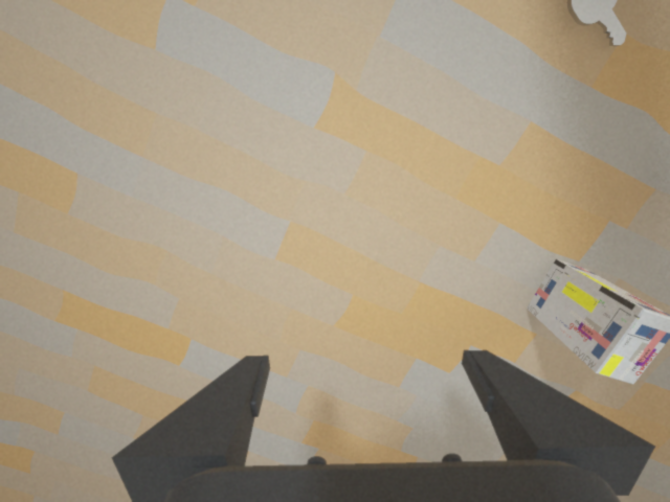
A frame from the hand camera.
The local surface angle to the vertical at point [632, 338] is 89 degrees.
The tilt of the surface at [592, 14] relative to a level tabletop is 0 degrees.
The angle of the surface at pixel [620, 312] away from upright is 0 degrees.
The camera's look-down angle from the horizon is 71 degrees.
